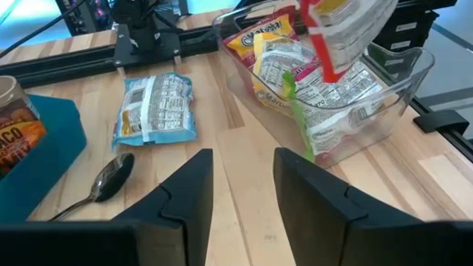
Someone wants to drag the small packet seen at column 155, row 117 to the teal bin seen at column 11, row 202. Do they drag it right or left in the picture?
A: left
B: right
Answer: A
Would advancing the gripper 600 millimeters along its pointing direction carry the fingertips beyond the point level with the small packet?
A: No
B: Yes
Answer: B
